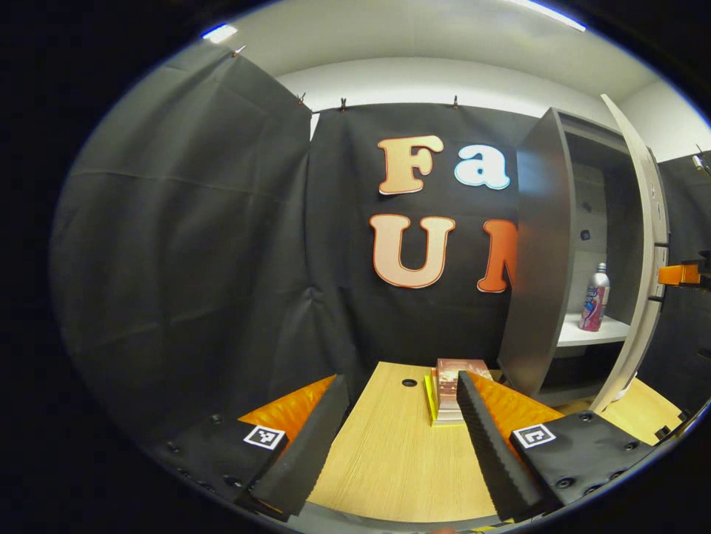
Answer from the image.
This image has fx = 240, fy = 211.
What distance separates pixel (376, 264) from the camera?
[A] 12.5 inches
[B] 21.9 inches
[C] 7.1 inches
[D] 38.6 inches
[D] 38.6 inches
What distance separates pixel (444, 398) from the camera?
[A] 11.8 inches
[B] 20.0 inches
[B] 20.0 inches
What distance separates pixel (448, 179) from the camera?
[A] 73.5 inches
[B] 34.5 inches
[B] 34.5 inches
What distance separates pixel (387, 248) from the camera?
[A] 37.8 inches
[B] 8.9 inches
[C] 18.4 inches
[A] 37.8 inches
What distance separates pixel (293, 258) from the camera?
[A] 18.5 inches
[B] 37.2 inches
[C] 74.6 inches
[B] 37.2 inches
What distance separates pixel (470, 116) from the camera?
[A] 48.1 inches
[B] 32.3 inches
[B] 32.3 inches
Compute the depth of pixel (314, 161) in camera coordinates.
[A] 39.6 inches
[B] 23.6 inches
[A] 39.6 inches
